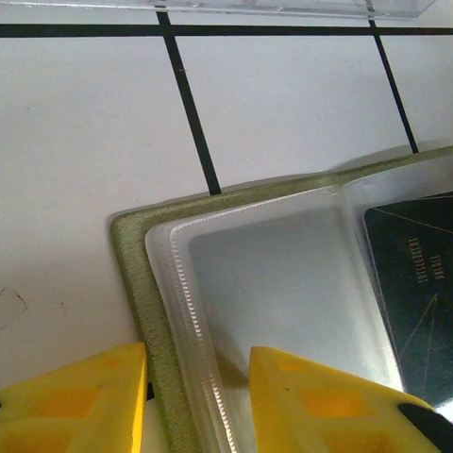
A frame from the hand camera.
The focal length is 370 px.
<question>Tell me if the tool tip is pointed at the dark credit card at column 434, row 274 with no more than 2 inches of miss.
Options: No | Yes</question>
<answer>No</answer>
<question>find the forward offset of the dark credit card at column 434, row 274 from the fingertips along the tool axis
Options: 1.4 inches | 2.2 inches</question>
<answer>1.4 inches</answer>
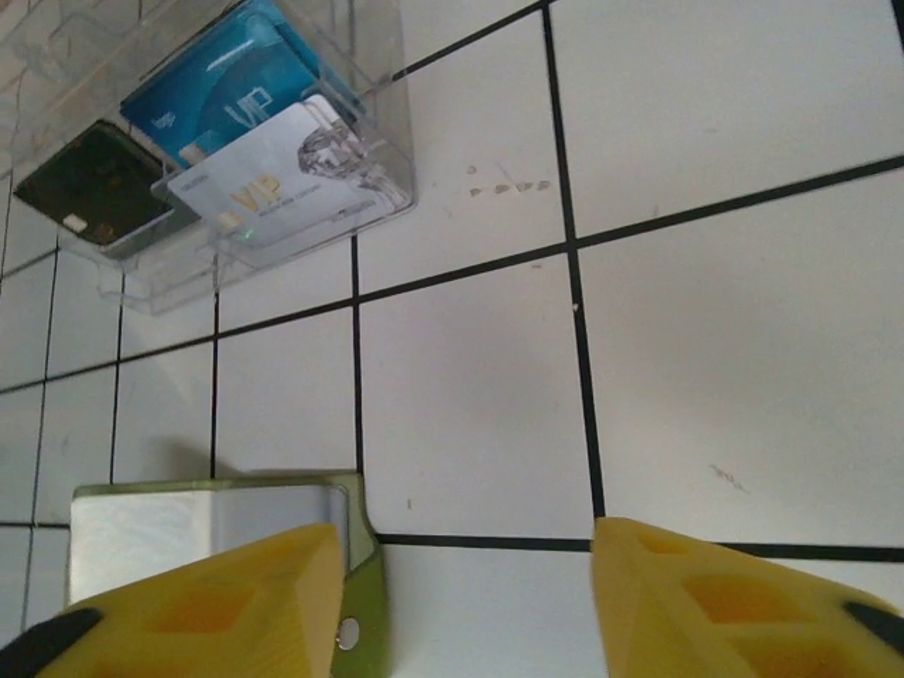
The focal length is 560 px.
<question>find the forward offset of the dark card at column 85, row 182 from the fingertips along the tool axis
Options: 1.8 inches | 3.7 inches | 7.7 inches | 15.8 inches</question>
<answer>7.7 inches</answer>
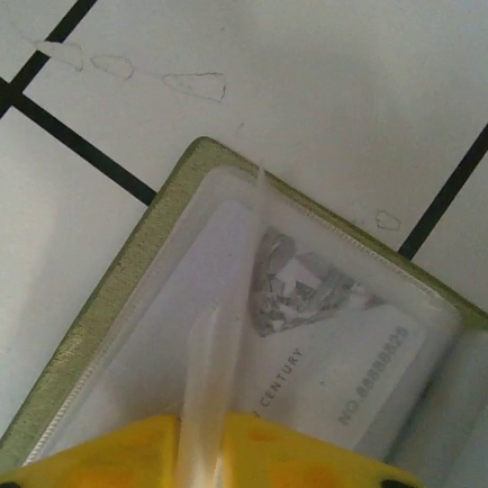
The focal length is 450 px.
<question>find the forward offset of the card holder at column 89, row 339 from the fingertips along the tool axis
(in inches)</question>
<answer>0.7 inches</answer>
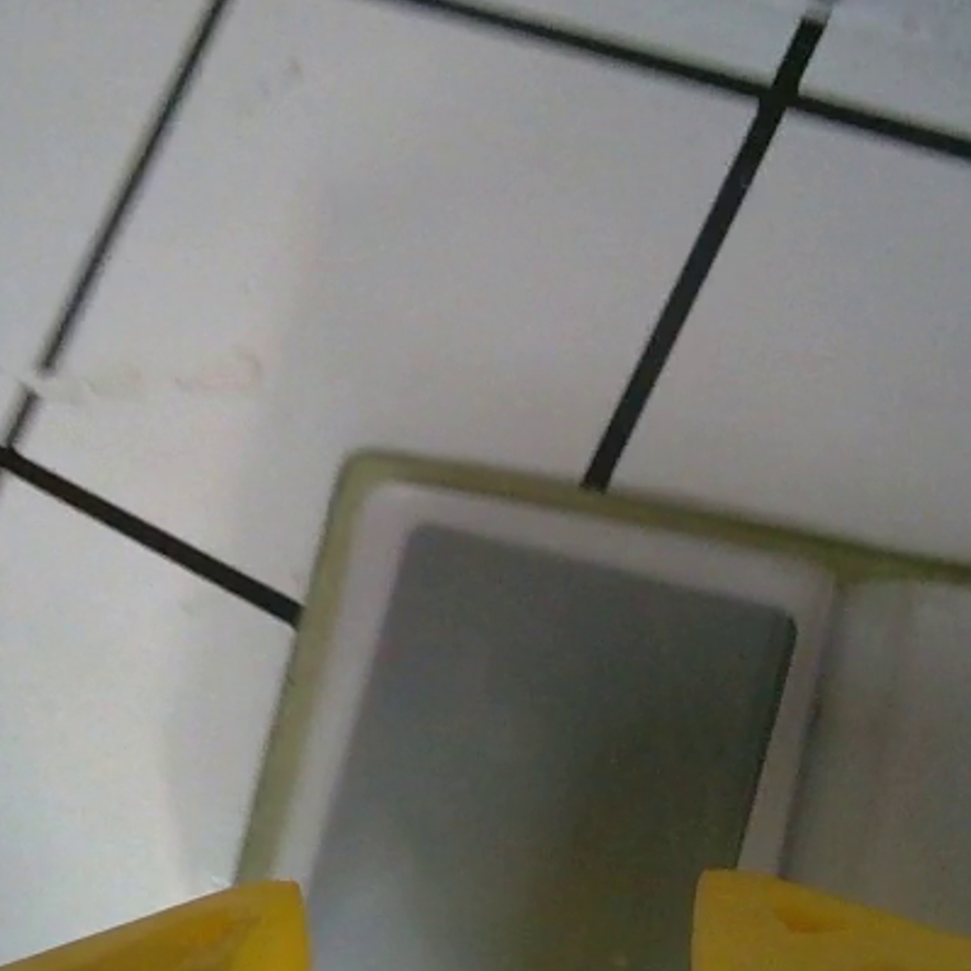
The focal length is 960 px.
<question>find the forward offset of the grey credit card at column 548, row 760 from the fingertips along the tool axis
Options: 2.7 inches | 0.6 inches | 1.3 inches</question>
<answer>1.3 inches</answer>
